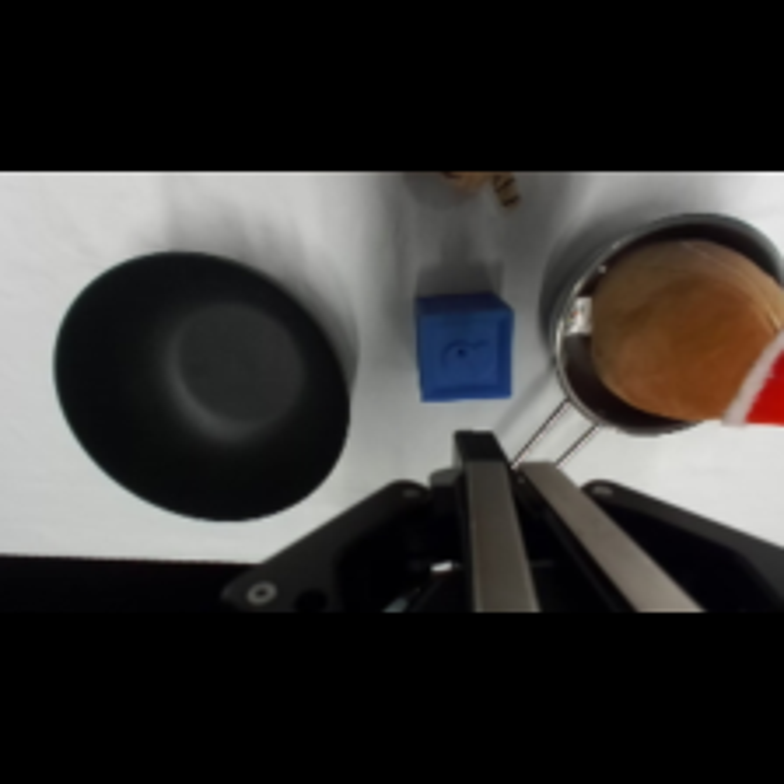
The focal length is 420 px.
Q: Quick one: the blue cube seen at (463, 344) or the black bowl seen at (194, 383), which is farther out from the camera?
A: black bowl
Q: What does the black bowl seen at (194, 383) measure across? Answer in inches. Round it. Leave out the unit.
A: 7
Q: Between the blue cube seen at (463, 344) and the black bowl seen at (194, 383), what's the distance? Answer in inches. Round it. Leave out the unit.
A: 8
